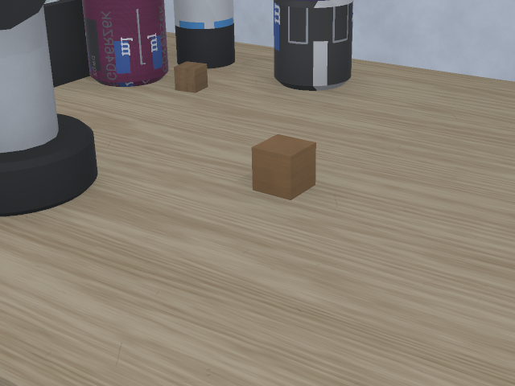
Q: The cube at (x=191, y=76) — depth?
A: The camera is 28.5 inches from the cube at (x=191, y=76).
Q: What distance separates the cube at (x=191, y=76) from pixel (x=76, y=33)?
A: Close to 5.0 inches.
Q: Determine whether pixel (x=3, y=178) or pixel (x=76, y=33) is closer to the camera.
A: Going with pixel (x=3, y=178).
